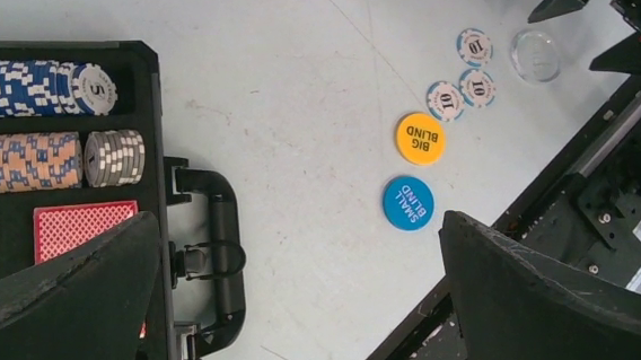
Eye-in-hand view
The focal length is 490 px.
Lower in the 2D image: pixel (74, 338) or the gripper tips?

pixel (74, 338)

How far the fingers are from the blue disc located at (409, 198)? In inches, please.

12.5 in

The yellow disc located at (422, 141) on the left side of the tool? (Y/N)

N

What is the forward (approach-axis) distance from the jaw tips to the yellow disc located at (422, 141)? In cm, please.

22.9 cm

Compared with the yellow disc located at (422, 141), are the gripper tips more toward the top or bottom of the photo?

bottom

